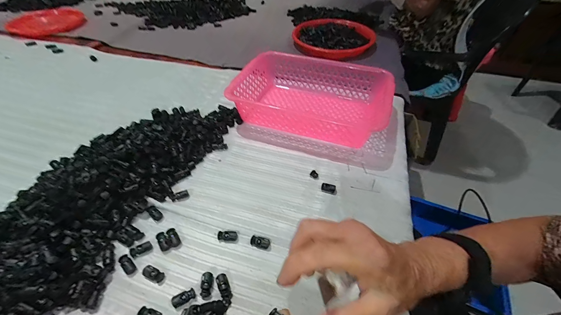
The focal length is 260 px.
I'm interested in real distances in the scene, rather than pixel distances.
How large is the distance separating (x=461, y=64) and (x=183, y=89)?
2.215ft

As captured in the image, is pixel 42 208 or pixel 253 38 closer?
pixel 42 208

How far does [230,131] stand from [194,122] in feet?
0.234

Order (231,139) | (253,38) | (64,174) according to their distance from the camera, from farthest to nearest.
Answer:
(253,38)
(231,139)
(64,174)

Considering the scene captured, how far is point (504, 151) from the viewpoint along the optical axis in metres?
0.947

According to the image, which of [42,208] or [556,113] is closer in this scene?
[42,208]

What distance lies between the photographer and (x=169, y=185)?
0.414 metres

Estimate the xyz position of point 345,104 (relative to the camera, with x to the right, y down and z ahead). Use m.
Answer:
(0.140, -0.115, 0.555)

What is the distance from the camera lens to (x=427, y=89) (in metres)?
0.750

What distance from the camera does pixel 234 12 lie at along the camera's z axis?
91.2cm

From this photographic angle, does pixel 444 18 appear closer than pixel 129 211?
No

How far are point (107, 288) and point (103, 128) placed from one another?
13.06 inches

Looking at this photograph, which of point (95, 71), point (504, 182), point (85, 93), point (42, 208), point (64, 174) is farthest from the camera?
point (504, 182)

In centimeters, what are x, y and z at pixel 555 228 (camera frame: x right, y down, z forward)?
(26.1, 6.7, 24.5)

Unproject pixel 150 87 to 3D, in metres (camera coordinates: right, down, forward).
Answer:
(-0.317, -0.171, 0.630)

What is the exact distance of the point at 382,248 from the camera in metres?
0.191

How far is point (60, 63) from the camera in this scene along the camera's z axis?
0.695 m

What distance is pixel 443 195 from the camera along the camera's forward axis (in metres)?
0.980

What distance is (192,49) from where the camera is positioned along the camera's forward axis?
851mm

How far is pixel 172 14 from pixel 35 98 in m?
0.494

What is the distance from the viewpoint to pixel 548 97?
0.917 meters

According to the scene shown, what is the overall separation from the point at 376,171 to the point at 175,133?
1.195ft

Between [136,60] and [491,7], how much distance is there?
852 millimetres
